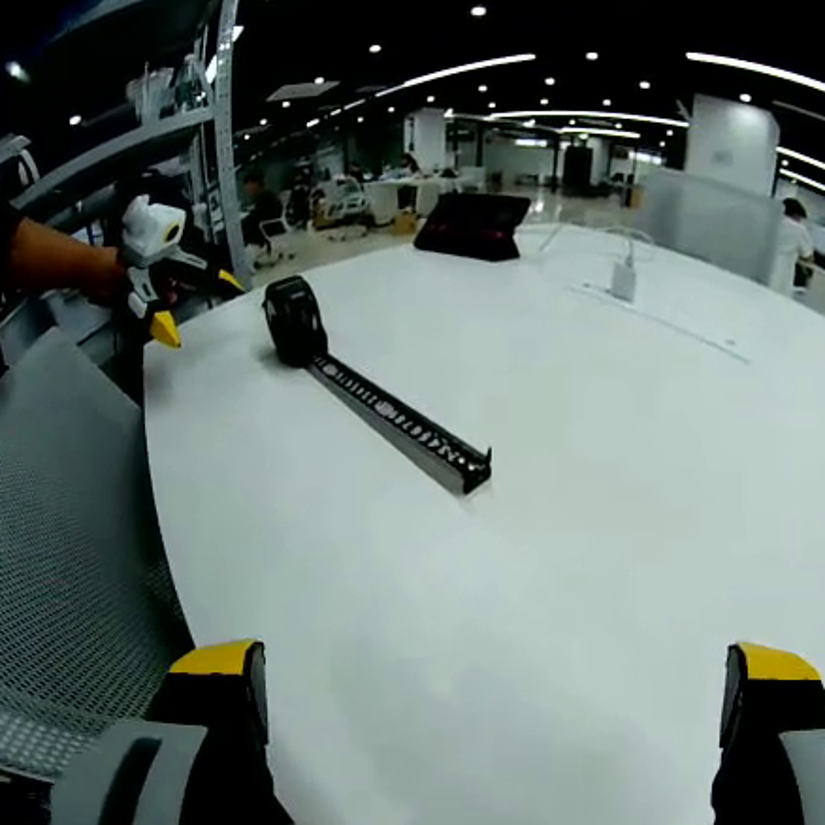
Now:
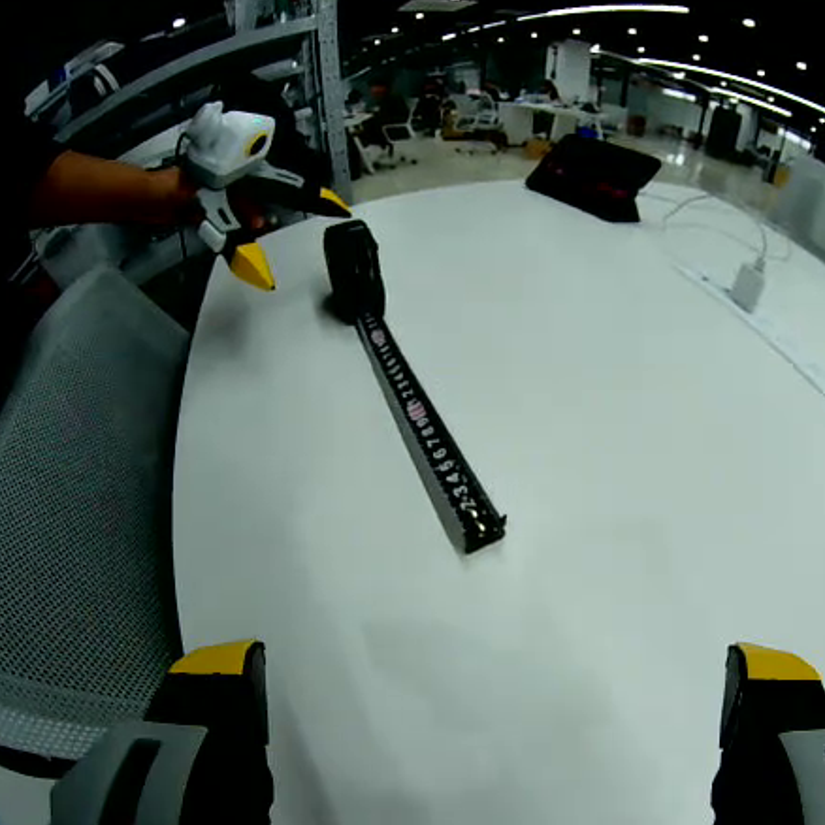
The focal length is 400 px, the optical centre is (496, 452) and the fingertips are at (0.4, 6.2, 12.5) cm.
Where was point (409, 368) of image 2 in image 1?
[368, 381]
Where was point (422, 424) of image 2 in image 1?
[394, 416]
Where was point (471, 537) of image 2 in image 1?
[467, 480]
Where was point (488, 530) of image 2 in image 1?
[478, 469]
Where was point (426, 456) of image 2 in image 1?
[406, 436]
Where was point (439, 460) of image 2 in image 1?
[418, 435]
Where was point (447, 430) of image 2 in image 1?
[417, 412]
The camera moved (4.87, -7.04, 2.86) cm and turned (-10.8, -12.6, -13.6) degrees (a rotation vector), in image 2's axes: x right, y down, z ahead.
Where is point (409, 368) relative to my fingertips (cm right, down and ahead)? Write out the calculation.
In image 1: (368, 381)
Lens distortion: small
With the camera's turn undone = (368, 381) rotated by (10.8, 12.6, 13.6) degrees = (484, 286)
Parallax in y = 286 - 368 = -82 px
Pixels from centre = 286 - 452 = -166 px
Depth = (focal length · move down - pixels from centre · move ahead) / parallax = (400 · (-7.04) - (-166) · 2.86) / (-82) = (-2816 - (-474.76)) / (-82) = -2341.24 / (-82) = 28.6 cm
Right of the camera ≈ -6.4 cm
Down from the camera ≈ -6.2 cm
Offset = (right, down, depth) - fingertips = (-6.4, -6.2, 28.6) - (0.4, 6.2, 12.5) = (-6.8, -12.4, 16.1) cm
Between the fingers? no
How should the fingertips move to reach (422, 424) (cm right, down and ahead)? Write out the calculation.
In image 1: (394, 416)
Lens distortion: small
With the camera's turn undone = (394, 416) rotated by (10.8, 12.6, 13.6) degrees = (502, 327)
Parallax in y = 327 - 424 = -97 px
Pixels from centre = 327 - 452 = -125 px
Depth = (focal length · move down - pixels from centre · move ahead) / parallax = (400 · (-7.04) - (-125) · 2.86) / (-97) = (-2816 - (-357.5)) / (-97) = -2458.5 / (-97) = 25.3 cm
Right of the camera = (x - centre x) · depth / focal length = (422 - 496) · 25.3 / 400 = -4.7 cm
Down from the camera = (y - centre y) · depth / focal length = (424 - 452) · 25.3 / 400 = -1.8 cm
Offset = (right, down, depth) - fingertips = (-4.7, -1.8, 25.3) - (0.4, 6.2, 12.5) = (-5.1, -8.0, 12.8) cm
Between the fingers? no
